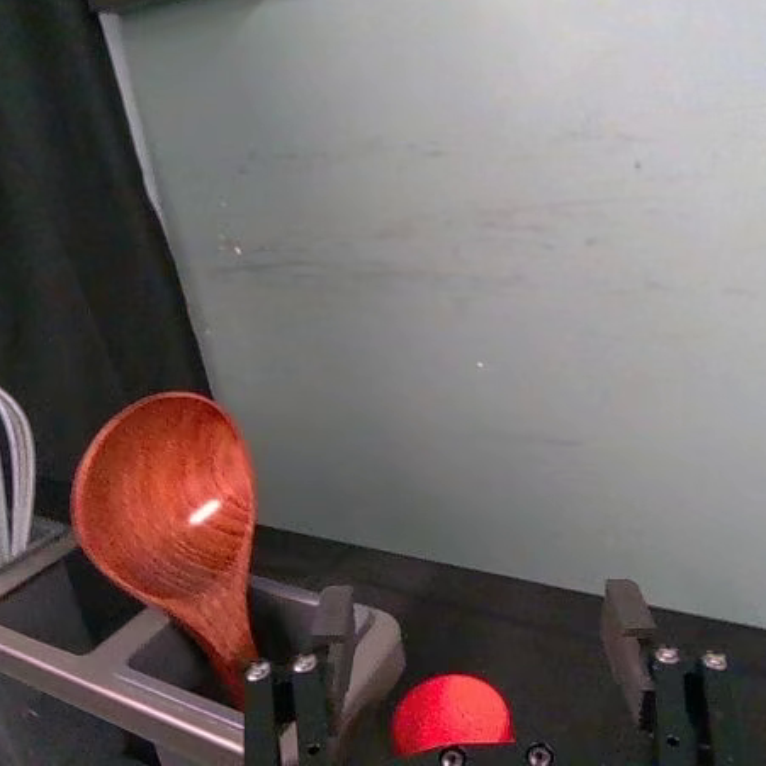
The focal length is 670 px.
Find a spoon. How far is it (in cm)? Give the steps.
Position in the image: (165, 501)
Edge pixels: (86, 550), (250, 548)
Size in the image = √((250 - 86)² + (550 - 548)²) = 164 px
True size ≈ 5.4 cm
Distance = focal length × true size / size in the image = 670 × 5.4 / 164 = 22.1 cm
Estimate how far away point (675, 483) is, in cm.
72.2
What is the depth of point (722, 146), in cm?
58.4
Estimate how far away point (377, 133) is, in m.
0.717
